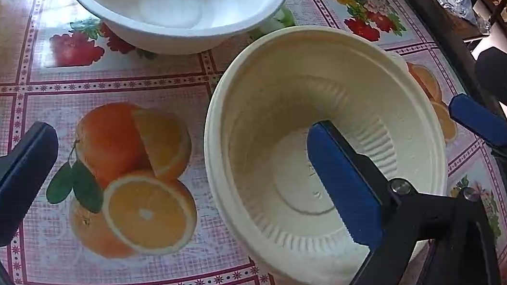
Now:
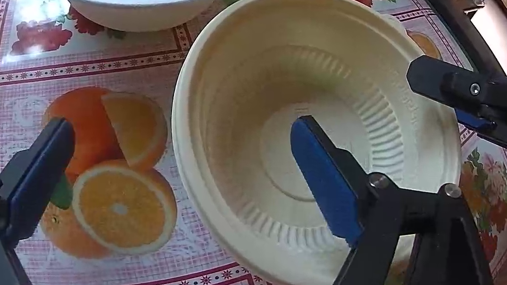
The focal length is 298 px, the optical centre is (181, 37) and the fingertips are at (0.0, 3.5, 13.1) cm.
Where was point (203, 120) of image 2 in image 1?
[228, 140]
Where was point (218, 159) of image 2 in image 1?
[235, 174]
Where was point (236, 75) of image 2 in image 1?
[257, 101]
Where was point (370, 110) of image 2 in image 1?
[370, 137]
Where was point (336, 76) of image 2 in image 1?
[343, 105]
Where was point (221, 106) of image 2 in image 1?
[241, 128]
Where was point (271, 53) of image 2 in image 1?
[287, 82]
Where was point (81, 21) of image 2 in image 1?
[113, 40]
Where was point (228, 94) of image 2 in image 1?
[248, 117]
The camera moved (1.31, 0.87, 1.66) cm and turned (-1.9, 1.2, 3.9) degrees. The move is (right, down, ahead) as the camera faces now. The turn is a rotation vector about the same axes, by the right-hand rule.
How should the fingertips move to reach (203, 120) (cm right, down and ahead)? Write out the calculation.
Same point in image 1: (228, 140)
Lens distortion: too large to triangulate
Depth ≈ 11.0 cm
Right of the camera = (x − centre x) × depth ÷ focal length = (203 − 181) × 11.0 ÷ 298 = 0.8 cm
Down from the camera = (y − centre y) × depth ÷ focal length = (120 − 37) × 11.0 ÷ 298 = 3.1 cm
Offset = (right, down, depth) − fingertips = (0.8, 3.1, 11.0) − (0.0, 3.5, 13.1) = (0.8, -0.4, -2.1) cm
Would closing now pinch that exact spot? yes
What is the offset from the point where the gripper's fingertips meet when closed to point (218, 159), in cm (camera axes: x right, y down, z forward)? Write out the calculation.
Same point in image 1: (235, 174)
Lens distortion: too large to triangulate
Depth ≈ 12.7 cm
Right of the camera ≈ 1.7 cm
Down from the camera ≈ 5.6 cm
Offset = (right, down, depth) − fingertips = (1.7, 5.6, 12.7) − (0.0, 3.5, 13.1) = (1.7, 2.1, -0.4) cm
Would closing now pinch that exact spot? no
